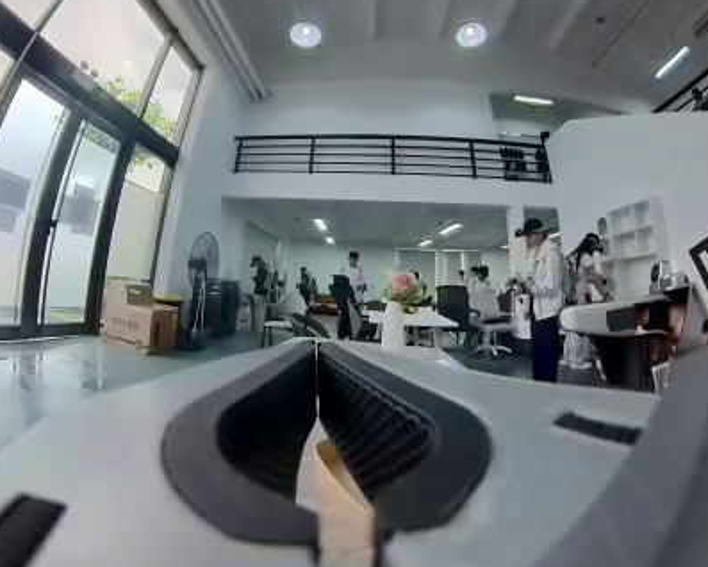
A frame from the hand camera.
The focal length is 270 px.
Q: Say the depth of the spot at pixel [489, 166]. Round it.
A: 4.4 m
Q: quick q: the spot at pixel [409, 302] farther from cam than the spot at pixel [320, 81]? Write 1 for yes and 0 for no.
A: 0
Q: closer to camera: the spot at pixel [164, 195] or the spot at pixel [88, 177]?
A: The spot at pixel [88, 177]
Q: distance camera the spot at pixel [216, 40]
Round it.
A: 2.8 m
Q: For this image, determine the depth of the spot at pixel [298, 296]. Round it.
A: 3.2 m
